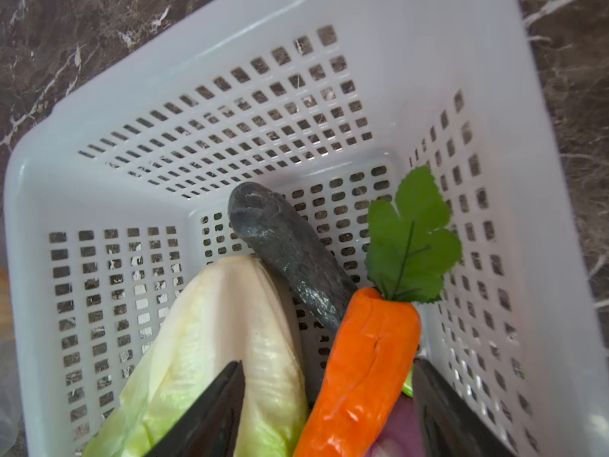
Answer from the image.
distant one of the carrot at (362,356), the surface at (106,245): surface at (106,245)
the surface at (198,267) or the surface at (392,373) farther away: surface at (198,267)
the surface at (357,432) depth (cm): 11.3
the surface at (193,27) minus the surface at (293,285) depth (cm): -5.3
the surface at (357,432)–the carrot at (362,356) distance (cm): 3.0
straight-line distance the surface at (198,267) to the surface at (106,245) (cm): 7.0
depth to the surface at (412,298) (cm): 12.5
